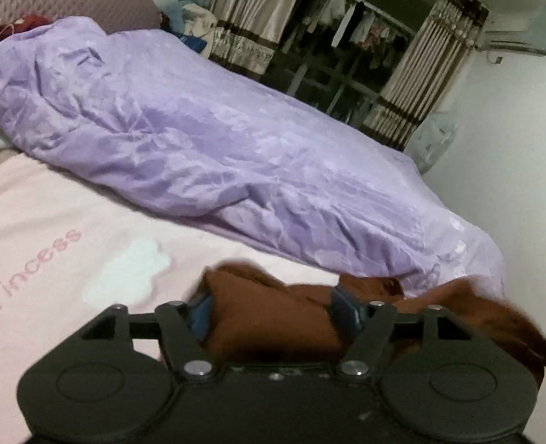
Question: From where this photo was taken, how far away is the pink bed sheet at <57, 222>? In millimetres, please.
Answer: 313 mm.

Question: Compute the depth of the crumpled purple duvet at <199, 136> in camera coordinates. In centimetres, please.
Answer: 56.0 cm.

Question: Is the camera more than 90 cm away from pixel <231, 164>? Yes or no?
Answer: No.

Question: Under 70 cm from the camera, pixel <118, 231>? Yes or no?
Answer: Yes.

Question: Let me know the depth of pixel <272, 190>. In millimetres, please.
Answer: 497 mm.

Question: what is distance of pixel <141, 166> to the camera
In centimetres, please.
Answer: 41.5 cm.

